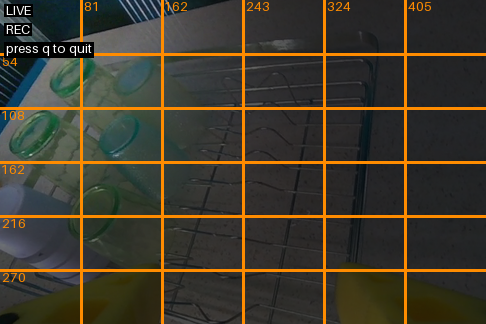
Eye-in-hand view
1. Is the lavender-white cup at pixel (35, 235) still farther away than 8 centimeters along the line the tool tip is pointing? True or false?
true
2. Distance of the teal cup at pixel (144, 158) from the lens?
35.9 centimeters
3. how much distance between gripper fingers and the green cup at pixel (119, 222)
25.6 centimeters
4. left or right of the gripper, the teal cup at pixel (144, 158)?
left
